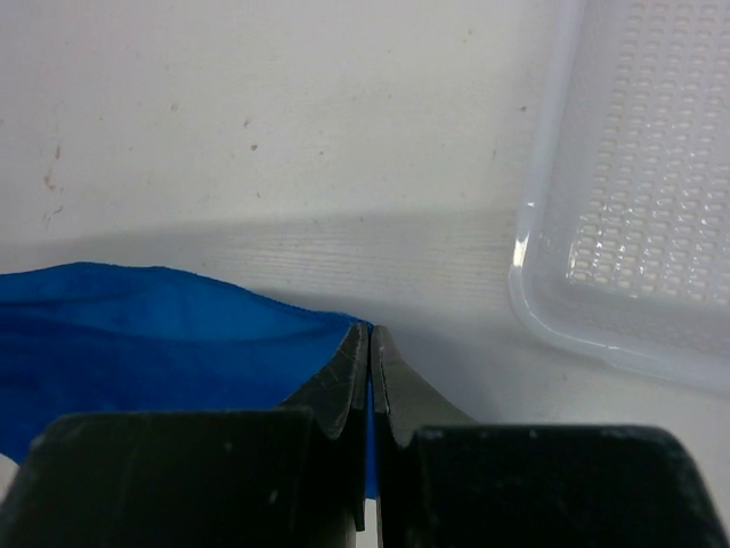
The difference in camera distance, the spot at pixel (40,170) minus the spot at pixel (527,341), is 15.7 centimetres.
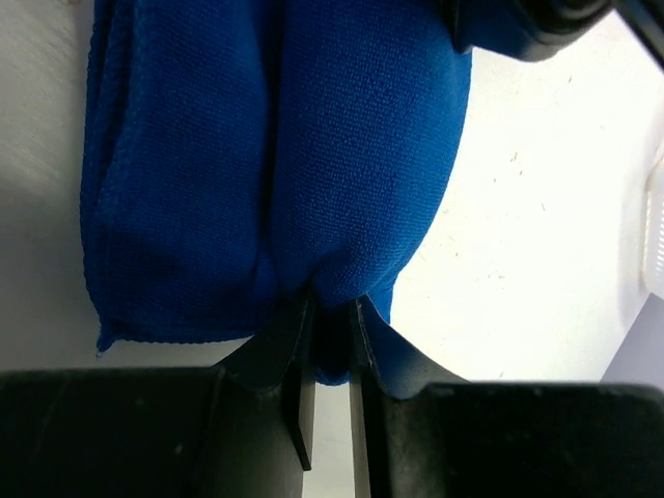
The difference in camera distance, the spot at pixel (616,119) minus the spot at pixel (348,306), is 18.5 centimetres.
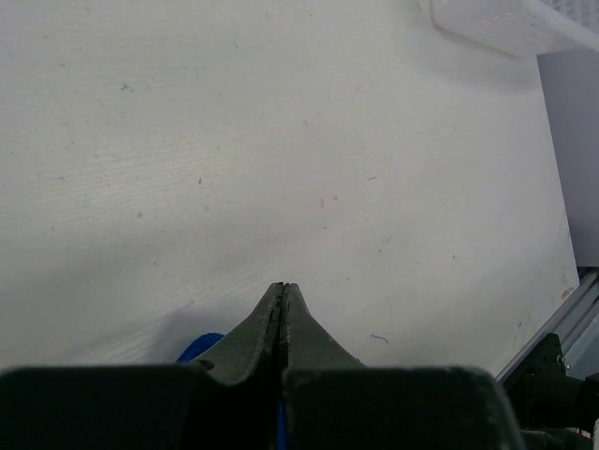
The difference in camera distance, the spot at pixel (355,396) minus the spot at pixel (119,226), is -18.1 centimetres.
